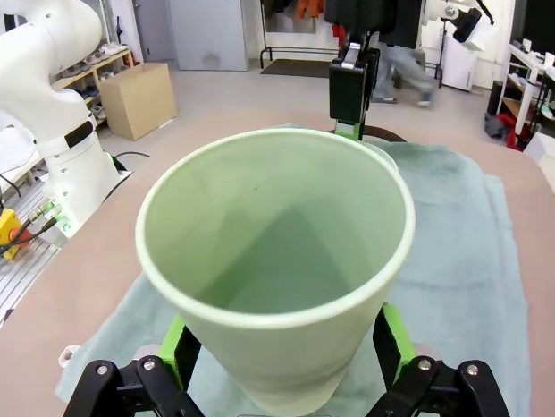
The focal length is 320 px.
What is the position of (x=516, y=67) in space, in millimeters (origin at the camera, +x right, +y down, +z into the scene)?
(2040, -1231, 2063)

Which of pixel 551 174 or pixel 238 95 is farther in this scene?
pixel 238 95

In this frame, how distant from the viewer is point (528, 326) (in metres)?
0.208

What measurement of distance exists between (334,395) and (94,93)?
3.081 metres

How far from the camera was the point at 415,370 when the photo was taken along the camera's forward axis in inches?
3.35

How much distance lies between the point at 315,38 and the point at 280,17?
1.619 ft

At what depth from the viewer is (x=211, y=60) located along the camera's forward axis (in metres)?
3.583

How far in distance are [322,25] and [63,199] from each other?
144.57 inches

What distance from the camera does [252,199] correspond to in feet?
0.420

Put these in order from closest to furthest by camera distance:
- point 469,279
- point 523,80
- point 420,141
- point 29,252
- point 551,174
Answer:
1. point 469,279
2. point 420,141
3. point 29,252
4. point 551,174
5. point 523,80

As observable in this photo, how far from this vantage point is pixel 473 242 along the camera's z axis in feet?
0.922

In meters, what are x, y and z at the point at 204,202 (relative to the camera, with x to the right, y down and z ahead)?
(-0.026, -0.002, 0.115)

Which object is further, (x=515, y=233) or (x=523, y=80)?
(x=523, y=80)

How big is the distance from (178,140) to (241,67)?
134.09 inches

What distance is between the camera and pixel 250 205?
0.129 m

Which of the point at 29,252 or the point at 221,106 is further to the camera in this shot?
the point at 221,106

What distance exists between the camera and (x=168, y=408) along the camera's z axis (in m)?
0.071

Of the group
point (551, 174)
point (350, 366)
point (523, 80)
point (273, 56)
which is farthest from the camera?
point (273, 56)

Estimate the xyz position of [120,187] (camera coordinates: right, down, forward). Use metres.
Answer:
(-0.212, -0.029, 0.403)

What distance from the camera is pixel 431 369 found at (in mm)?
85

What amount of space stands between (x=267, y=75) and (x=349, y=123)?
3.414 meters

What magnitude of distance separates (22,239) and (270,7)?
3579 millimetres

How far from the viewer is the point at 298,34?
3514mm
